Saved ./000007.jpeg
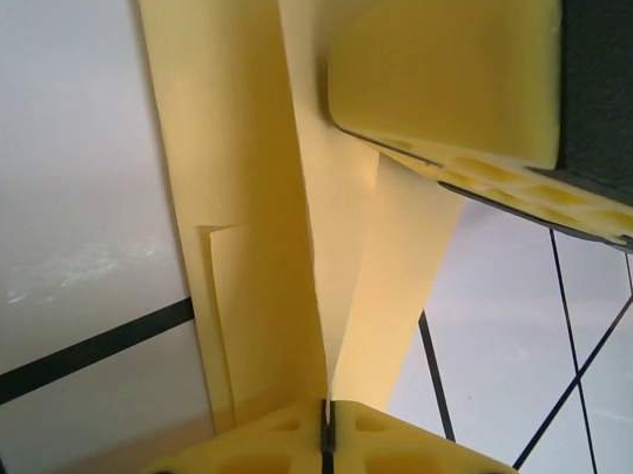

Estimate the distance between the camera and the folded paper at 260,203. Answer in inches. 3.6 inches
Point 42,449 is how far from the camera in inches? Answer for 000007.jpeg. 2.6 inches
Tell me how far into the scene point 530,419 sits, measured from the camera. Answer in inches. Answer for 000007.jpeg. 6.7 inches
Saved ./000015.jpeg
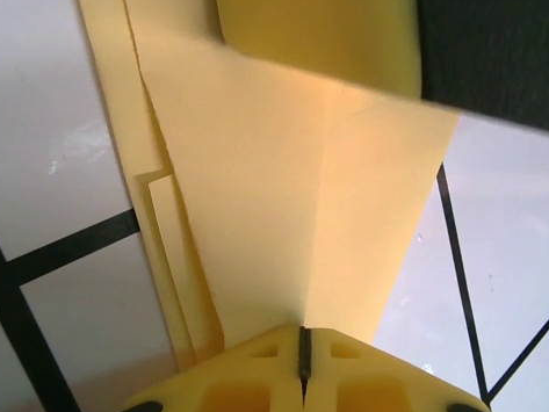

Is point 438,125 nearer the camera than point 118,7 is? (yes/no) No
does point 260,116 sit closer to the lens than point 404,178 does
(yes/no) Yes
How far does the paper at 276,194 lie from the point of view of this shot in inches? 3.6 inches
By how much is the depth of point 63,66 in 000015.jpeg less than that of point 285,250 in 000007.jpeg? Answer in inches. 1.0 inches
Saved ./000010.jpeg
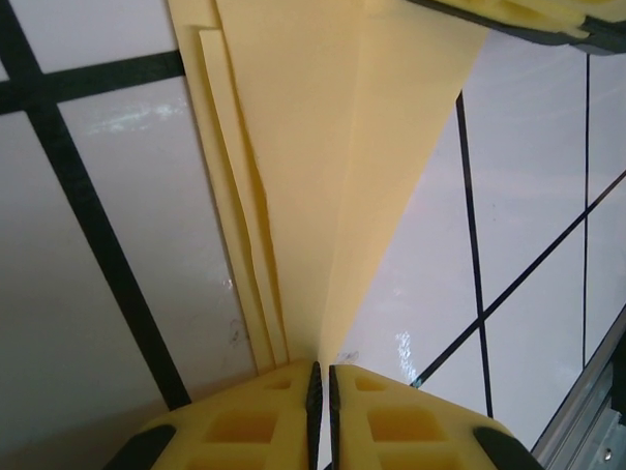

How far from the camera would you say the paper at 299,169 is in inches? 3.3 inches
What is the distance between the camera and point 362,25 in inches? 3.5 inches
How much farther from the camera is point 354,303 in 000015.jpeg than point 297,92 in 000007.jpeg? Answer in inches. 0.8 inches
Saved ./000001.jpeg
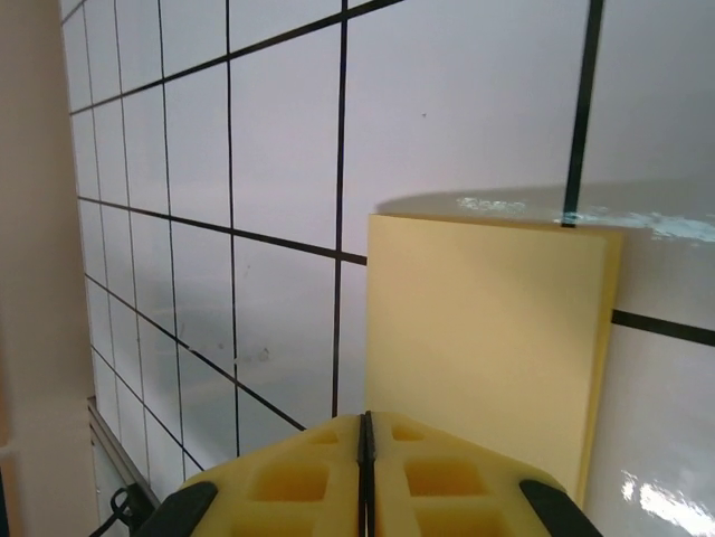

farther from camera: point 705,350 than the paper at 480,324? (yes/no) No
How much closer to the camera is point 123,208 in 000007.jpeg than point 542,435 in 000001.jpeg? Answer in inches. 2.3 inches
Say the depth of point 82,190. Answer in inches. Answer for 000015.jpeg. 2.8 inches
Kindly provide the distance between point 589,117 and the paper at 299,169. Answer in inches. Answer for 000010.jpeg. 6.5 inches
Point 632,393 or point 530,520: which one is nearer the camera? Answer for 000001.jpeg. Point 530,520
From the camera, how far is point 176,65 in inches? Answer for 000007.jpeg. 3.3 inches
